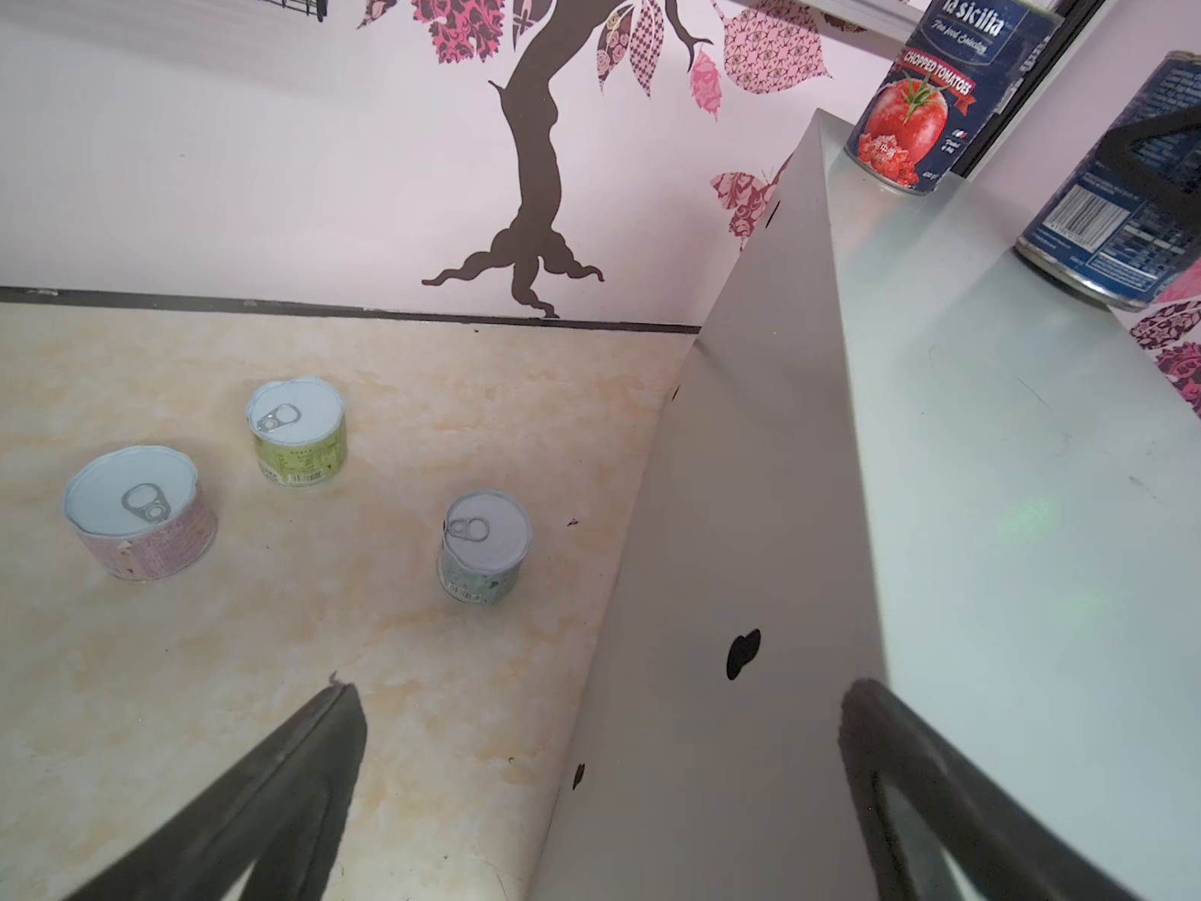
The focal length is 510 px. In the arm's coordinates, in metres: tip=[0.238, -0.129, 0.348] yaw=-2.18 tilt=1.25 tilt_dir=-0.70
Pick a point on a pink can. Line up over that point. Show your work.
Pink can: pixel (137, 511)
Going straight down, the gripper lands at: (450, 886)
Error right in the picture ≈ -0.252 m
Error up in the picture ≈ 0.180 m
Picture right, in the arm's axes = (cos(yaw), sin(yaw)) = (cos(-2.18), sin(-2.18)) = (-0.572, -0.820)
Picture up, in the arm's axes = (-sin(yaw), cos(yaw)) = (0.820, -0.572)
Move = error right * picture right + error up * picture up = -0.252 * (-0.572, -0.820) + 0.180 * (0.820, -0.572) = (0.292, 0.104) m
Goal = tip + move = (0.238, -0.129) + (0.292, 0.104) = (0.530, -0.025) m
Distance to move = sqrt(0.292^2 + 0.104^2) = 0.310 m
Lined up before the move (within 0.02 m)? 0.310 >= 0.02, so no
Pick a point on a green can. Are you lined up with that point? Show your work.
Green can: pixel (294, 410)
Going straight down, the gripper lands at: (450, 886)
Error right in the picture ≈ -0.192 m
Error up in the picture ≈ 0.289 m
Picture right, in the arm's axes = (cos(yaw), sin(yaw)) = (cos(-2.18), sin(-2.18)) = (-0.572, -0.820)
Picture up, in the arm's axes = (-sin(yaw), cos(yaw)) = (0.820, -0.572)
Move = error right * picture right + error up * picture up = -0.192 * (-0.572, -0.820) + 0.289 * (0.820, -0.572) = (0.347, -0.008) m
Goal = tip + move = (0.238, -0.129) + (0.347, -0.008) = (0.585, -0.137) m
Distance to move = sqrt(0.347^2 + (-0.008)^2) = 0.347 m
Lined up (within 0.02 m)? 0.347 >= 0.02, so no
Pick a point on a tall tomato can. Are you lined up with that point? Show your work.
Tall tomato can: pixel (979, 38)
Going straight down, the gripper lands at: (450, 886)
Error right in the picture ≈ 0.218 m
Error up in the picture ≈ 0.340 m
Picture right, in the arm's axes = (cos(yaw), sin(yaw)) = (cos(-2.18), sin(-2.18)) = (-0.572, -0.820)
Picture up, in the arm's axes = (-sin(yaw), cos(yaw)) = (0.820, -0.572)
Move = error right * picture right + error up * picture up = 0.218 * (-0.572, -0.820) + 0.340 * (0.820, -0.572) = (0.154, -0.373) m
Goal = tip + move = (0.238, -0.129) + (0.154, -0.373) = (0.392, -0.502) m
Distance to move = sqrt(0.154^2 + (-0.373)^2) = 0.404 m
Lined up (within 0.02 m)? 0.404 >= 0.02, so no
